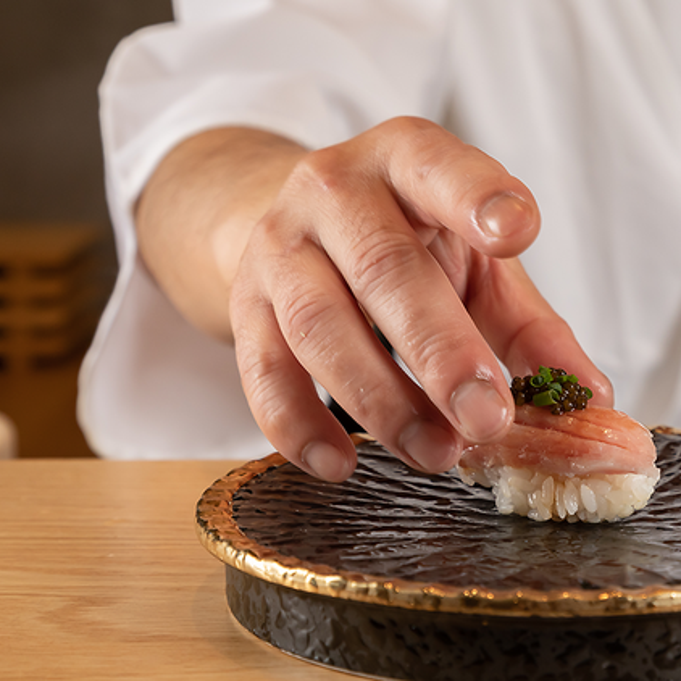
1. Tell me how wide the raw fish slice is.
It measures about 3.2 cm.
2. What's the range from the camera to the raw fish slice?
Maybe 47.7 cm.
